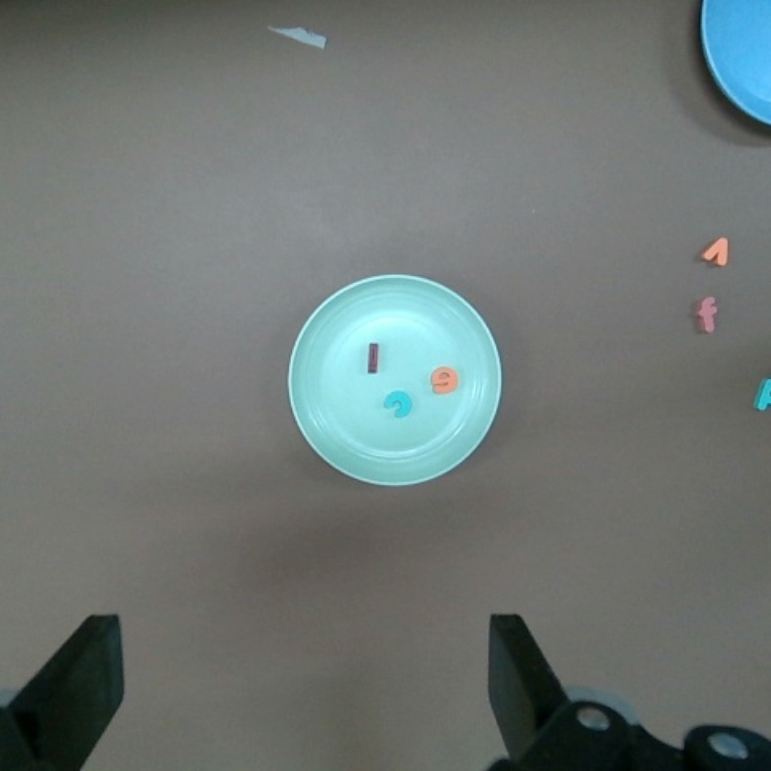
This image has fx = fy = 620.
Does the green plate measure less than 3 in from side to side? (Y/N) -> N
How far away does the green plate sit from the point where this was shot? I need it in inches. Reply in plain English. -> In this image, the depth of the green plate is roughly 23.7 in.
